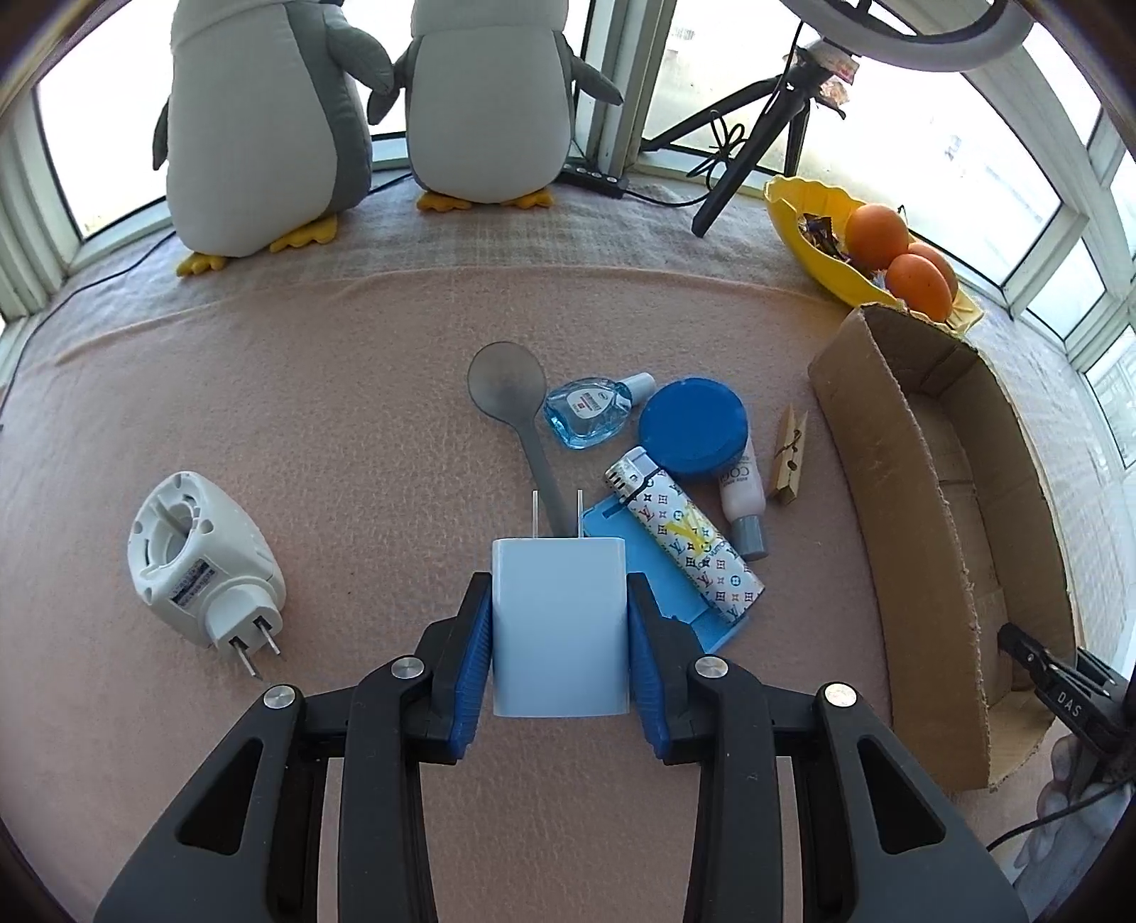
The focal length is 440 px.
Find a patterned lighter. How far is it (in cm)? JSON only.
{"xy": [645, 488], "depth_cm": 17.2}
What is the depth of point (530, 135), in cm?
23.3
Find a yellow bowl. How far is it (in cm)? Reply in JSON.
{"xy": [782, 203], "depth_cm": 23.9}
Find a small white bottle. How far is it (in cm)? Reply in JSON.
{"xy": [743, 495], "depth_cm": 17.4}
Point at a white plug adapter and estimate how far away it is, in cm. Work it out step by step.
Position in the image: (558, 591)
Endpoints: (492, 605), (626, 603)
Apparent size = √((626 - 492)² + (605 - 603)²) = 134 px
True size ≈ 3.4 cm
Depth = focal length · true size / apparent size = 440 · 3.4 / 134 = 11.2 cm
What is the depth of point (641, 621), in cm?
9.5
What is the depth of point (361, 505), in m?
0.168
